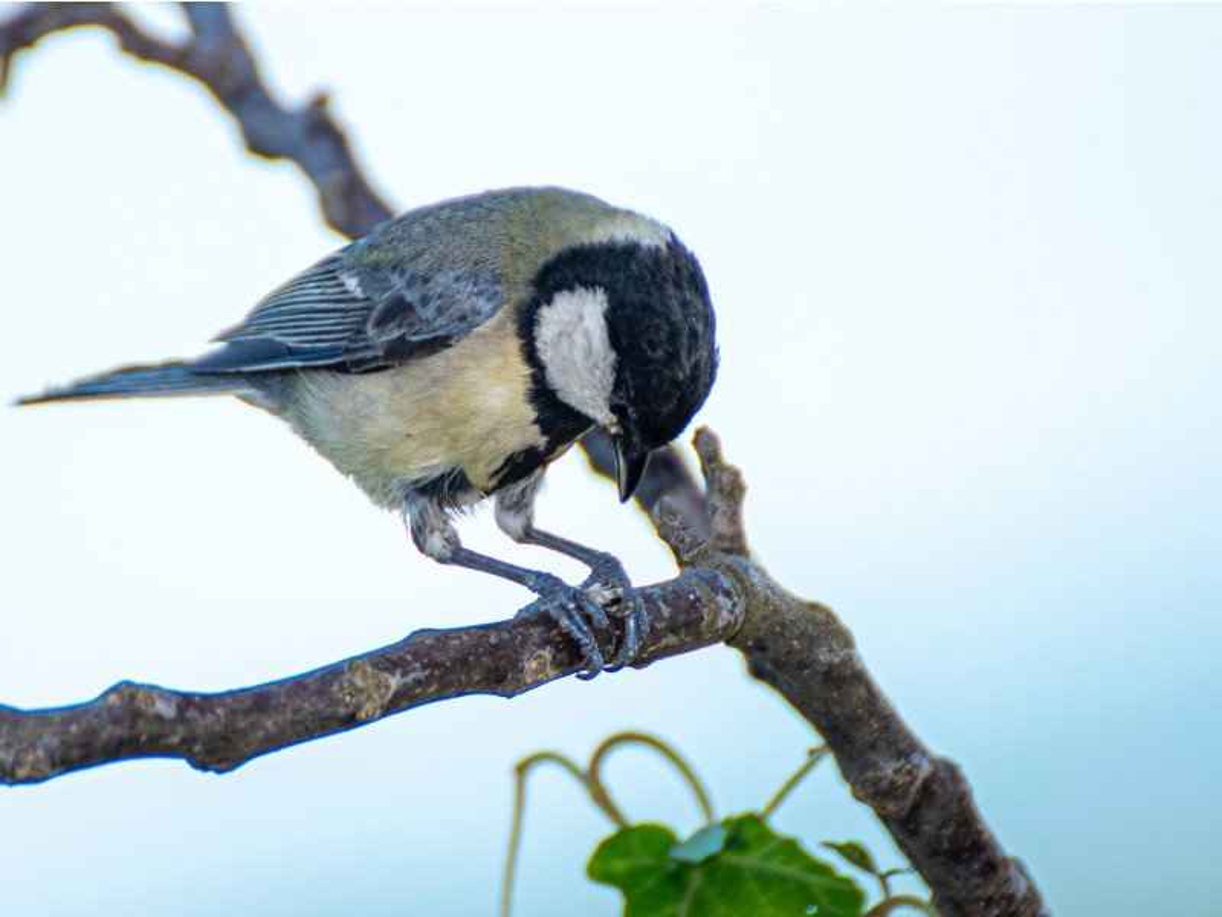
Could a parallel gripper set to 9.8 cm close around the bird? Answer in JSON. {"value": true}
